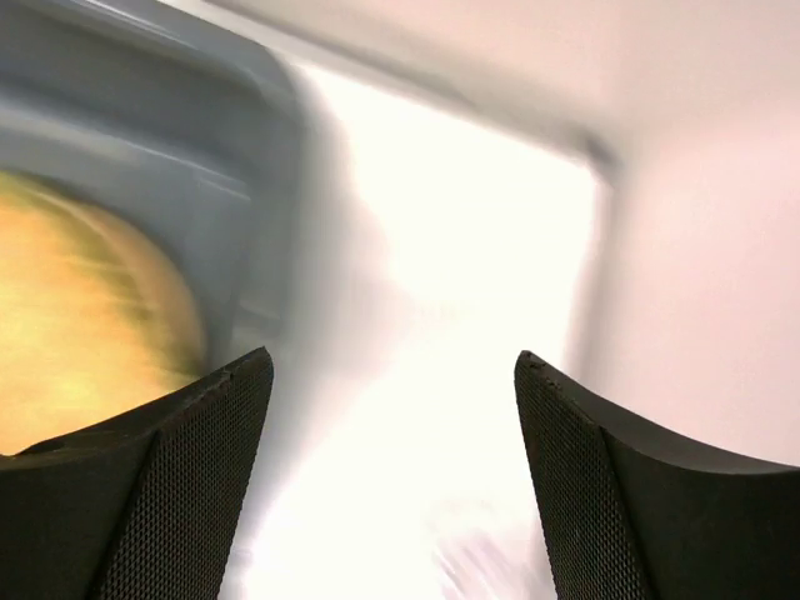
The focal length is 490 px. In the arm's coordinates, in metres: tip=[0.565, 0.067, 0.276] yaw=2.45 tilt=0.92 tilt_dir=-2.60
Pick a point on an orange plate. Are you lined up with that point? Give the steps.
Orange plate: pixel (88, 311)
Going straight down, the gripper lands at: (274, 312)
Gap right in the image ≈ -0.122 m
Gap up in the image ≈ 0.004 m
Image right, in the arm's axes = (cos(yaw), sin(yaw)) = (cos(2.45), sin(2.45)) = (-0.770, 0.638)
Image up, in the arm's axes = (-sin(yaw), cos(yaw)) = (-0.638, -0.770)
Move = gap right * image right + gap up * image up = -0.122 * (-0.770, 0.638) + 0.004 * (-0.638, -0.770) = (0.091, -0.081) m
Goal = tip + move = (0.565, 0.067) + (0.091, -0.081) = (0.656, -0.014) m
Length of the move = sqrt(0.091^2 + (-0.081)^2) = 0.122 m
Lined up (within 0.02 m)? 0.122 >= 0.02, so no
